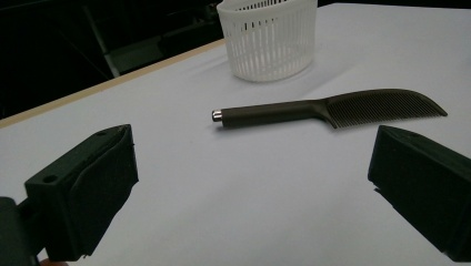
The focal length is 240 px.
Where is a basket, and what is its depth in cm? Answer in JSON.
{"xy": [269, 38], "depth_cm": 28.1}
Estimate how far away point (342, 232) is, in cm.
14.9
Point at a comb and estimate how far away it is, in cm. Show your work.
Position in the image: (334, 108)
Opposite edges: (223, 125), (431, 99)
Apparent size = sqrt((431 - 223)^2 + (125 - 99)^2) = 210 px
Actual size: about 20.9 cm
Depth = focal length * actual size / apparent size = 240 * 20.9 / 210 = 23.9 cm
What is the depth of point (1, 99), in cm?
128.8
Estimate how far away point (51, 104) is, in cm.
37.5
